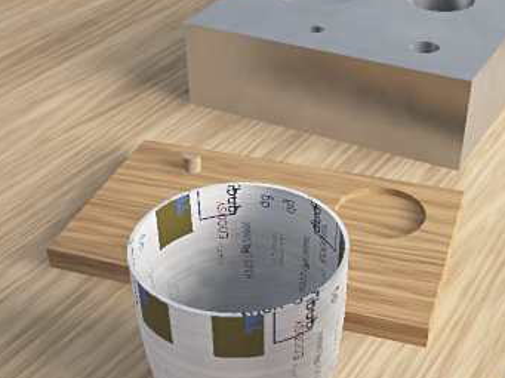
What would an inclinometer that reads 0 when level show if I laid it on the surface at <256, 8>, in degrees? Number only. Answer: 0
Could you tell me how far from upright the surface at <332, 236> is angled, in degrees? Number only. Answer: 0
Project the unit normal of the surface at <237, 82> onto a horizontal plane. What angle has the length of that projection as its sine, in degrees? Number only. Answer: 90
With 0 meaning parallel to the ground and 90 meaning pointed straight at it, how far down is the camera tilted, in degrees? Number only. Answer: 33
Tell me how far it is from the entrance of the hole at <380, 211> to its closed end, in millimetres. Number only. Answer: 3
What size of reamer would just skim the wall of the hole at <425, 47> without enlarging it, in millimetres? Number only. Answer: 13
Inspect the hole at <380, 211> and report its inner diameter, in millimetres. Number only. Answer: 37
